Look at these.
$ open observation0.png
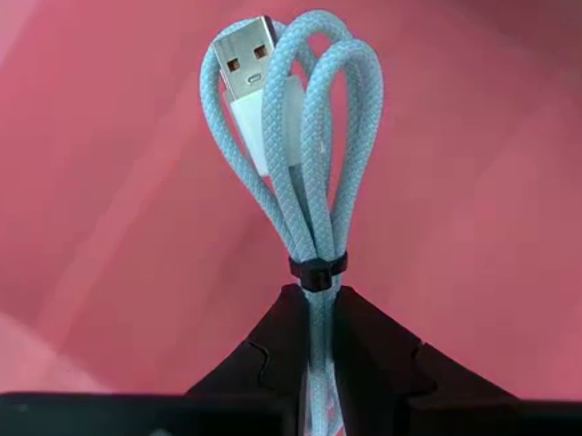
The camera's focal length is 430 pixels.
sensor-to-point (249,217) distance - 0.13 metres
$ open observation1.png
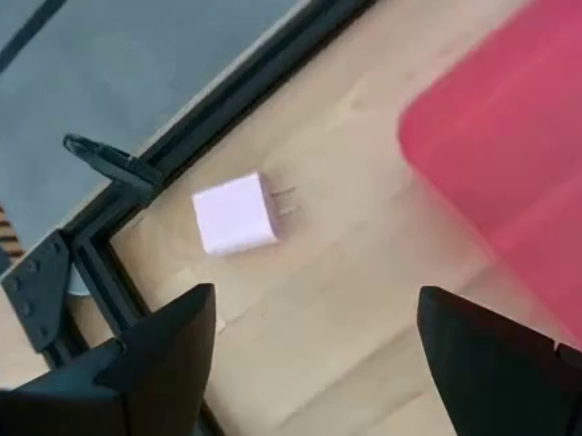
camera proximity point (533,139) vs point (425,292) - point (425,292)
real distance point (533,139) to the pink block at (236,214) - 0.16 metres
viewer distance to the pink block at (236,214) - 0.24 metres
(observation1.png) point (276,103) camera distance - 0.27 metres
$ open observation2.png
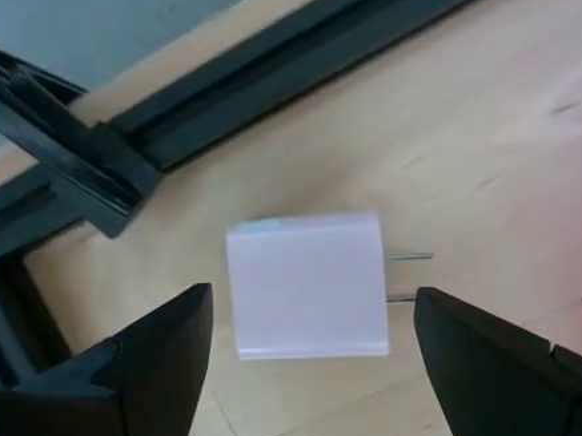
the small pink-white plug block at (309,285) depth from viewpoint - 0.11 metres
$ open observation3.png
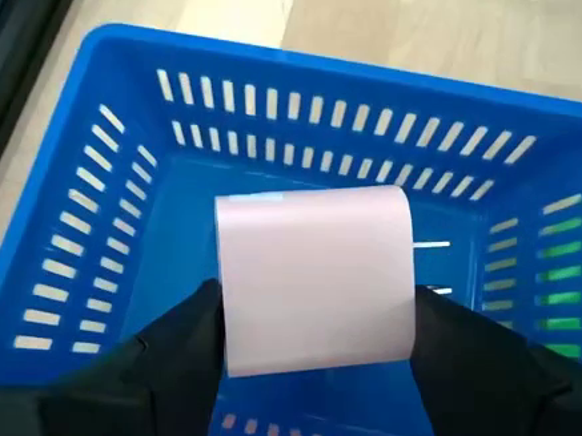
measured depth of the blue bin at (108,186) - 0.13 metres
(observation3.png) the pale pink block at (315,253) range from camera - 0.09 metres
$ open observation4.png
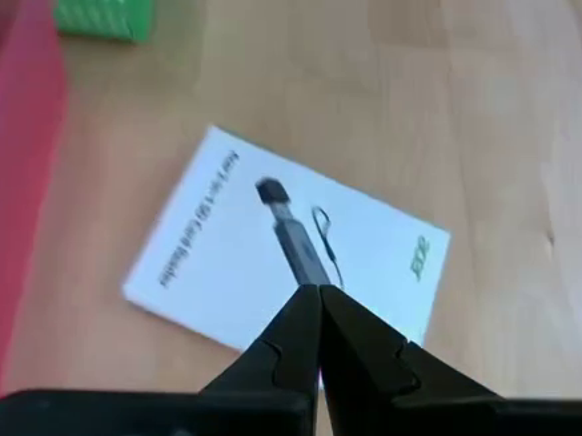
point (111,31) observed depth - 0.21 metres
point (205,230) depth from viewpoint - 0.17 metres
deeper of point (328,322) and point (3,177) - point (3,177)
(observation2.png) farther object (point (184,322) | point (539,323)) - point (539,323)
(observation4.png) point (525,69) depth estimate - 0.27 metres
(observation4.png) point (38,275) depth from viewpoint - 0.17 metres
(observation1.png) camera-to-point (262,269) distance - 0.26 metres
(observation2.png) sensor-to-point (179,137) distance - 0.13 metres
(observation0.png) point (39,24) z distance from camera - 0.13 metres
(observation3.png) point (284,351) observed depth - 0.09 metres
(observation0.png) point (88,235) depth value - 0.13 metres
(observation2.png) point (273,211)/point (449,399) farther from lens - point (273,211)
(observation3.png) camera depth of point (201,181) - 0.16 metres
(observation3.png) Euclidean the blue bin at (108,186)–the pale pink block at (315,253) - 0.07 metres
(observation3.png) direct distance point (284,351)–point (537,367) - 0.05 metres
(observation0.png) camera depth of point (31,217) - 0.13 metres
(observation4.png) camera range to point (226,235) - 0.17 metres
